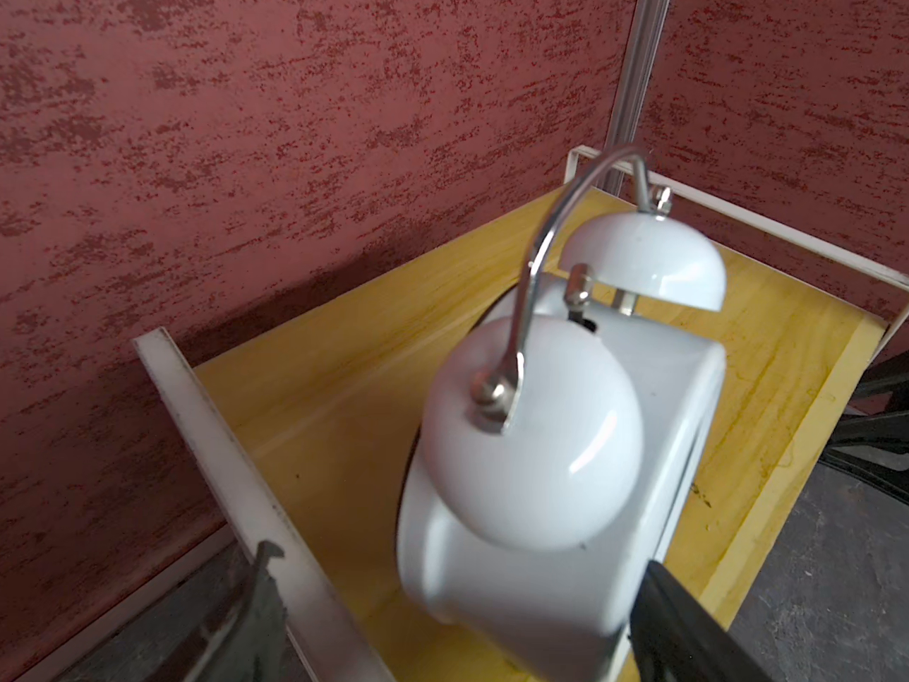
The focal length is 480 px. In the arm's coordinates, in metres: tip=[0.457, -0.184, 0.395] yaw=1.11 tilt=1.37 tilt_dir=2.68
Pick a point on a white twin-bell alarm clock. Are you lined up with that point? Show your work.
White twin-bell alarm clock: at (559, 483)
Spot straight below the gripper: (454, 586)
Gap right in the picture ≈ 0.014 m
Gap up in the picture ≈ -0.002 m
Picture right, in the arm's axes = (cos(yaw), sin(yaw)) = (cos(1.11), sin(1.11)) = (0.445, 0.896)
Picture up, in the arm's axes = (-sin(yaw), cos(yaw)) = (-0.896, 0.445)
Move = gap right × picture right + gap up × picture up = 0.014 × (0.445, 0.896) + (-0.002) × (-0.896, 0.445) = (0.008, 0.012) m
Target = tip + move = (0.457, -0.184) + (0.008, 0.012) = (0.465, -0.172) m
Length of the move = √(0.008² + 0.012²) = 0.014 m
Lined up (within 0.02 m)? 0.014 < 0.02, so yes
